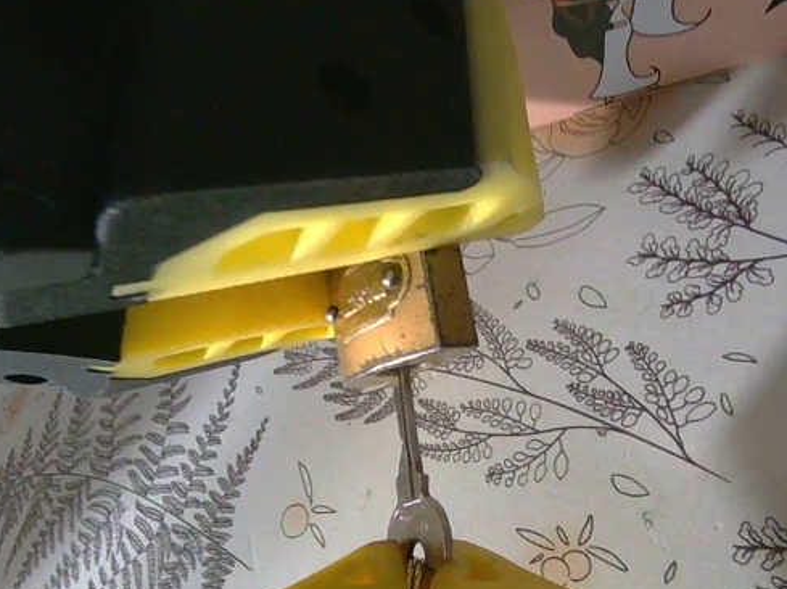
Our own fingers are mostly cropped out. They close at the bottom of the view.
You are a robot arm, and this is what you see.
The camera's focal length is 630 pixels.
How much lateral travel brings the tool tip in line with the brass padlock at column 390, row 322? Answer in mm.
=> About 4 mm to the left, I think.
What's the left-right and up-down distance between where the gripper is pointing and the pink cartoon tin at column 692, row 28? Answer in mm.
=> Go 54 mm to the right and 76 mm up.
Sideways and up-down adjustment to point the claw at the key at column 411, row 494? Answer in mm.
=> The offset is 1 mm to the left and 11 mm up.
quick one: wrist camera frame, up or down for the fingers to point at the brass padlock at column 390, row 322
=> Go up.
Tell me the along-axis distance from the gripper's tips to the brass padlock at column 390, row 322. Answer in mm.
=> That'd be 16 mm.
